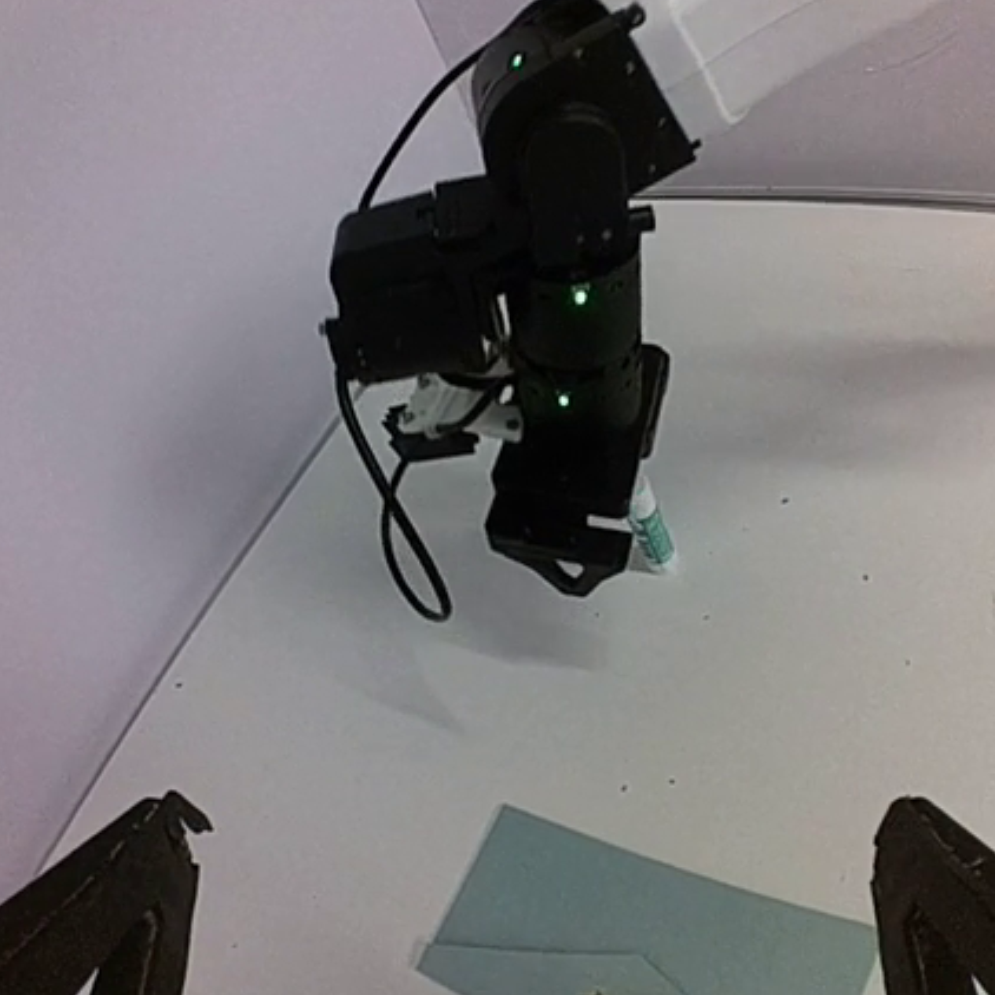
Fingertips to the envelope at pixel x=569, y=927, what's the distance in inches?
Roughly 13 in.
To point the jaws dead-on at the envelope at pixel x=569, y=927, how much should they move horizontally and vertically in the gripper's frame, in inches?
Right by 1 in / down by 12 in.
